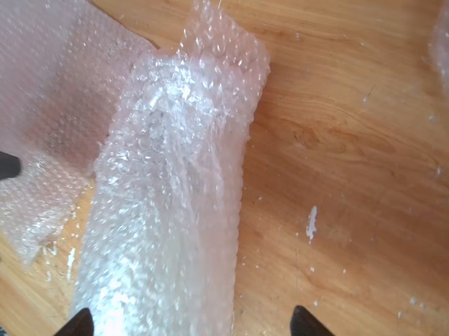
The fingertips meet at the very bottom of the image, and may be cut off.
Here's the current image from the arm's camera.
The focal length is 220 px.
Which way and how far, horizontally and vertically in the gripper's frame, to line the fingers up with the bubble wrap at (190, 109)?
left by 4mm and up by 68mm
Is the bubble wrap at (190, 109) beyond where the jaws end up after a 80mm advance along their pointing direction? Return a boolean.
true
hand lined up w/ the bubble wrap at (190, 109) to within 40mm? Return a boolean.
false
